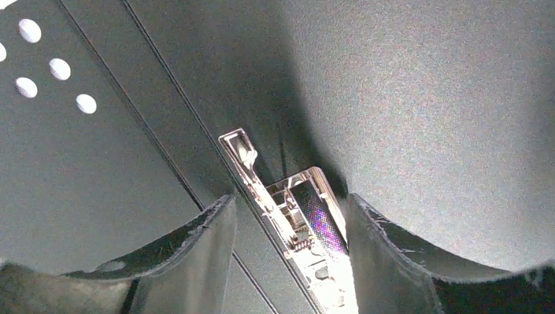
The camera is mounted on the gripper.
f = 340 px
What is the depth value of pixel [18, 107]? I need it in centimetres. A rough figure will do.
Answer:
13 centimetres
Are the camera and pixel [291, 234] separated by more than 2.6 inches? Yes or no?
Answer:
yes
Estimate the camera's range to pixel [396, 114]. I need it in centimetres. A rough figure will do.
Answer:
14 centimetres
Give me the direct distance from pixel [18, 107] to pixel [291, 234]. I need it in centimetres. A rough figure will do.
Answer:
12 centimetres
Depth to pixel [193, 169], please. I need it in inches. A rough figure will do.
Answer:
6 inches
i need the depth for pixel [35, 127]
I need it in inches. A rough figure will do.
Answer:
5 inches
